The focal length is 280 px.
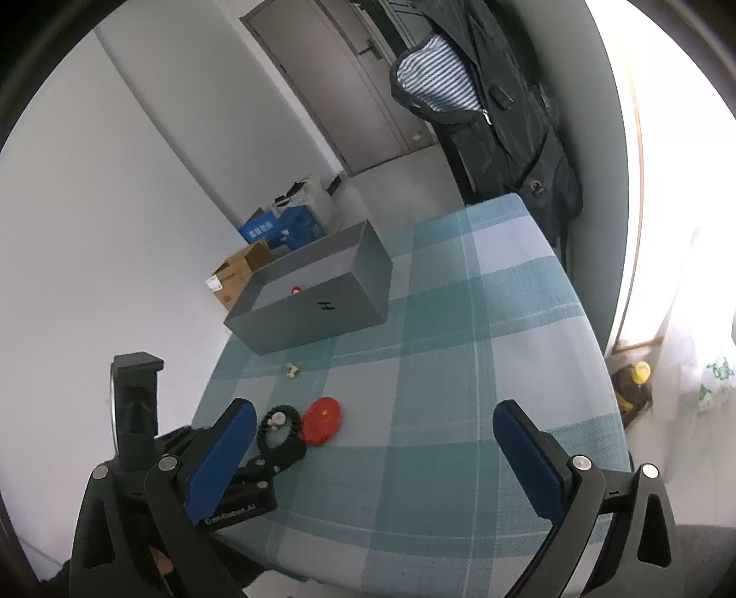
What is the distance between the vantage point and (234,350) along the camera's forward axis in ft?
1.226

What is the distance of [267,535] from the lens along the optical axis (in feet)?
0.492

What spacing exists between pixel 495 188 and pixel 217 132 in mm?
1601

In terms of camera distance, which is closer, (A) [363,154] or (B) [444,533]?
(B) [444,533]

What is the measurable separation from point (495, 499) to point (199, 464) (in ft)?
0.461

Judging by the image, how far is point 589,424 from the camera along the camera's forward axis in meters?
0.110

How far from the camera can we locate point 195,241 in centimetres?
107.6

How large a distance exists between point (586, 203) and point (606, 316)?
0.179 m

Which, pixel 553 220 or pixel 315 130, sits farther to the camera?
pixel 315 130

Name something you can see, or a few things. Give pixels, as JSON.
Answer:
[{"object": "hair tie", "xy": [278, 425]}]

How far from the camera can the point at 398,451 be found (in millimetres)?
164

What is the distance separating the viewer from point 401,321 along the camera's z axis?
0.828 ft

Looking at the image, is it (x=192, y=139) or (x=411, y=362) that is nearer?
(x=411, y=362)

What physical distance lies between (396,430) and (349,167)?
2611mm

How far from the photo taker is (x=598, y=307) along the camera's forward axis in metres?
0.361

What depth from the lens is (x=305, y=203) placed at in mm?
1451

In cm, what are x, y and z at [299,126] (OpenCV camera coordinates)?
(-58.3, -147.6, 204.7)

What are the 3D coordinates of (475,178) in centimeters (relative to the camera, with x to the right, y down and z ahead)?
(16.9, -19.5, 40.4)
